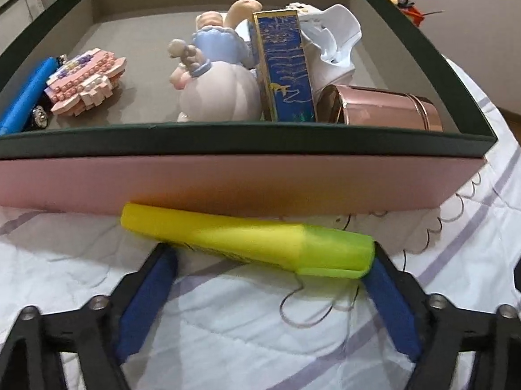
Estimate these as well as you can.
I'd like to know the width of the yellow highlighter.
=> 1.7 cm
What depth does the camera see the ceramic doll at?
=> Depth: 11.1 cm.
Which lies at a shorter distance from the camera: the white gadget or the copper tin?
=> The copper tin is closest.
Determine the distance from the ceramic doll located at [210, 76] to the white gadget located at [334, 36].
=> Close to 8.1 cm.
